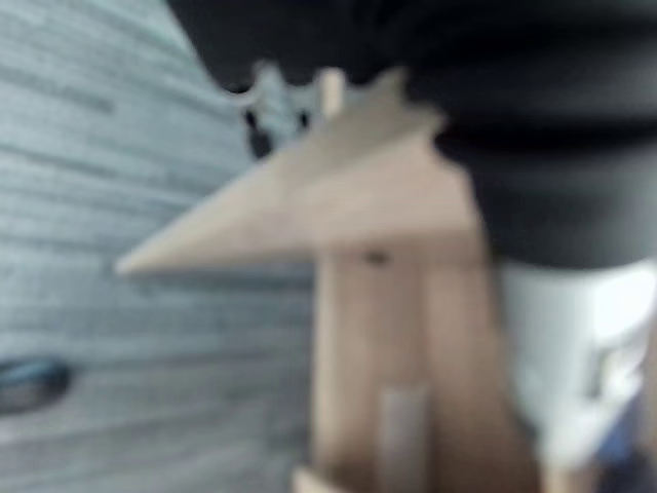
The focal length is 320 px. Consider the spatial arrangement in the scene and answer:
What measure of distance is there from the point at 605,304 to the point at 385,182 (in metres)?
0.08

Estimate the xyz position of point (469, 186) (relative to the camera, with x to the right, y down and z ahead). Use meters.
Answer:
(0.030, -0.018, 0.073)

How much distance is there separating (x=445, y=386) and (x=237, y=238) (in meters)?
0.55

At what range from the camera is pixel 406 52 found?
62mm

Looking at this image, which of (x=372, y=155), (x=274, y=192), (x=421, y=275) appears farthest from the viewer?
(x=421, y=275)

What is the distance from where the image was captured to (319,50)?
76 millimetres

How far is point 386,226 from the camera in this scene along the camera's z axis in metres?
0.21

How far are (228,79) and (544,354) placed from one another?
0.15m

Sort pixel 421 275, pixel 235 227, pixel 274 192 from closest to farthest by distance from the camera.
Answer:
pixel 274 192
pixel 235 227
pixel 421 275

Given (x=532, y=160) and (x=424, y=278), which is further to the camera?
(x=424, y=278)

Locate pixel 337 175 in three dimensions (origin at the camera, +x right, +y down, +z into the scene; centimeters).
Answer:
(0.0, -2.8, 10.1)

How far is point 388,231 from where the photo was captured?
0.23m

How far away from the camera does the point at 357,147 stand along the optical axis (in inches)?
3.64

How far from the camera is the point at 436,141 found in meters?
0.07

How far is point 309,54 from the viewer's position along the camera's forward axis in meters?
0.08

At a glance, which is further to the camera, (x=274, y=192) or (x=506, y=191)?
(x=274, y=192)

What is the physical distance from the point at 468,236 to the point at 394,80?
0.16 meters

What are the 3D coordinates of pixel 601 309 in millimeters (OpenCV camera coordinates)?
(84, 14, 102)

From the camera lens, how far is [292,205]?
0.418 ft

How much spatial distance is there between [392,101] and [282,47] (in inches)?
1.19

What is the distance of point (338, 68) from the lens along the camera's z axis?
0.263 feet

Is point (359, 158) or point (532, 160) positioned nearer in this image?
point (532, 160)
